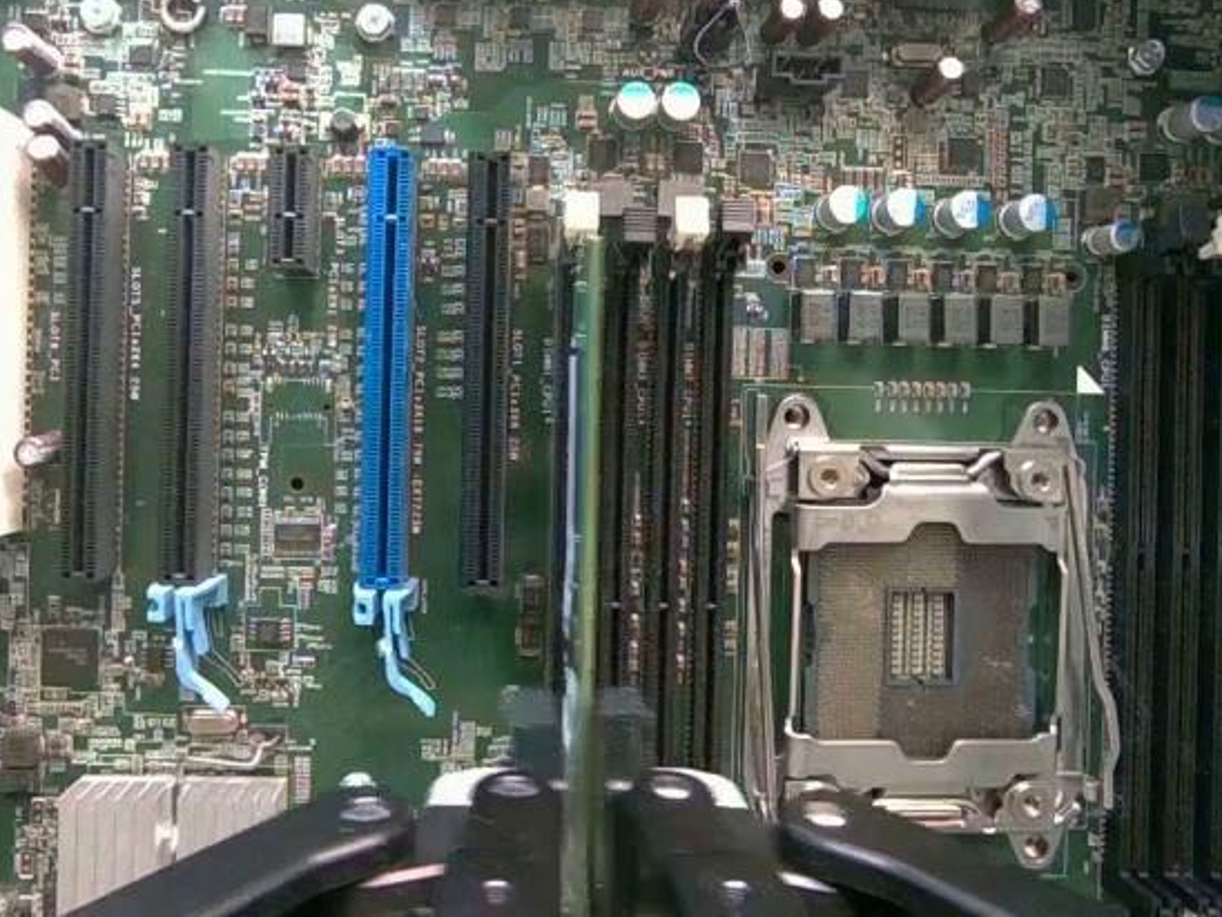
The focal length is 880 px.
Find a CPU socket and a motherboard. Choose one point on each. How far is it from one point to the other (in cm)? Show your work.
CPU socket: pixel (937, 639), depth ≈ 19.0 cm
Motherboard: pixel (435, 358), depth ≈ 18.8 cm
Offset across the image ≈ 12.5 cm
Depth offset = 19.0 - 18.8 = 0.2 cm
Distance = √(offset across the image² + depth offset²) = √(12.5² + 0.2²) = 12.5 cm
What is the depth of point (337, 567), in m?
0.19
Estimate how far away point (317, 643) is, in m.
0.19
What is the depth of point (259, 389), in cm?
18.7
